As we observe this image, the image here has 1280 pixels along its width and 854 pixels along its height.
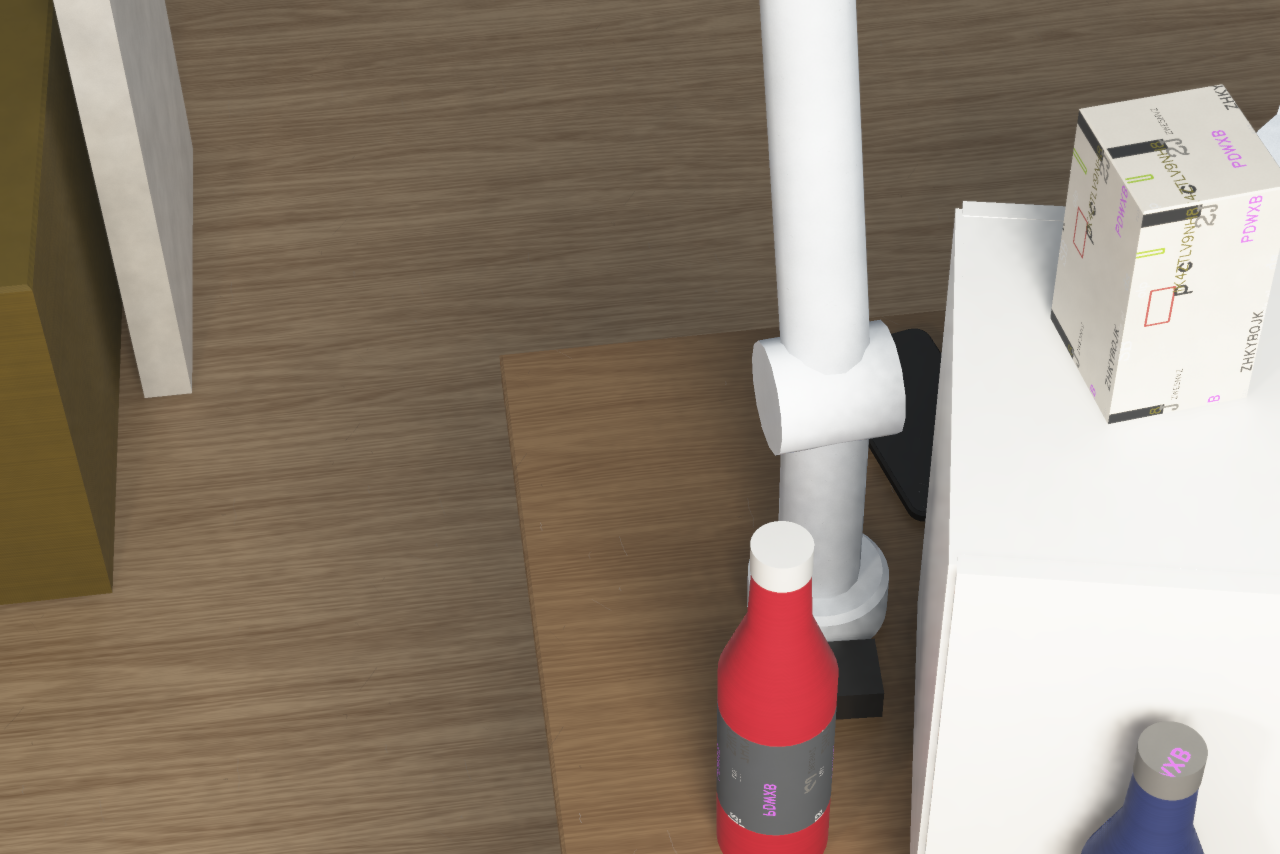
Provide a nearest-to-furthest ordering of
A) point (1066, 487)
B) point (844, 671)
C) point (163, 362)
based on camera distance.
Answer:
1. point (1066, 487)
2. point (844, 671)
3. point (163, 362)

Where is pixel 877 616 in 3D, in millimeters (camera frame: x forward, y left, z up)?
(1379, -135, -108)

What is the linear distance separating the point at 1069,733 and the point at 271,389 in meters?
1.53

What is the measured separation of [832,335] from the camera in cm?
124.2

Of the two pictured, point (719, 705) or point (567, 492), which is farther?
point (567, 492)

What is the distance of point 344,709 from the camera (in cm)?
220.6

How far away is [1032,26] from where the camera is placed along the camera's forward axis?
2920 millimetres

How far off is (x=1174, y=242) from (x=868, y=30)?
1945 millimetres

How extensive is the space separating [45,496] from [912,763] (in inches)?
44.09

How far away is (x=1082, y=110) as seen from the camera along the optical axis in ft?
3.44

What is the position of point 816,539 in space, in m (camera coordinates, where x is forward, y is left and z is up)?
(1.333, -0.097, -0.062)

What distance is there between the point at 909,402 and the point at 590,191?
124.8 cm

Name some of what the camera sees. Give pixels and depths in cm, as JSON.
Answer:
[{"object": "box", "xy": [1166, 252], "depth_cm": 102.1}]

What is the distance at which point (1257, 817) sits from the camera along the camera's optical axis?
44.40 inches

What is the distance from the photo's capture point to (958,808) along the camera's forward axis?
1.15m

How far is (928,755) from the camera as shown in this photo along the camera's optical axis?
3.705 feet

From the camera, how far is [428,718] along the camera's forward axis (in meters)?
2.20

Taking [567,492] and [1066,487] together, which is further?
[567,492]
